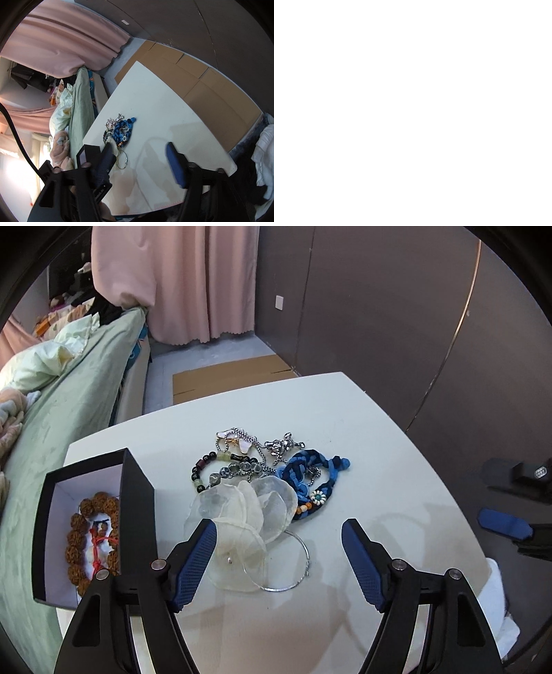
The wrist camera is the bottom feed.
What's the camera depth reading for the black box seen at (135, 502)? Use a full sentence.
Looking through the camera, the black box seen at (135, 502) is about 0.122m away.
How far does the camera sit from point (416, 407)? Use a full sentence.
In this image, the depth of point (416, 407) is roughly 0.503m.
Please report the distance between the lens and point (165, 340). Use a full sentence.
The distance from the camera to point (165, 340) is 1.151m.
does point (419, 383) sit further than 0.2m away from the lens
Yes or no?
yes
How far is point (399, 323) from where the picture was taken? Use a full sentence.
In this image, the depth of point (399, 323) is roughly 0.437m.
